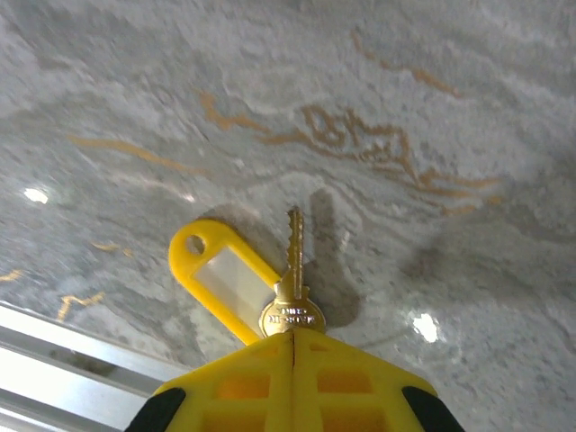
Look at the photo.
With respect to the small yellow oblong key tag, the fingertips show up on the right side of the frame.
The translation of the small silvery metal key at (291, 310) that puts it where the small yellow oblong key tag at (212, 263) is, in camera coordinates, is 0.023 meters to the left, 0.012 meters up and 0.005 meters forward.
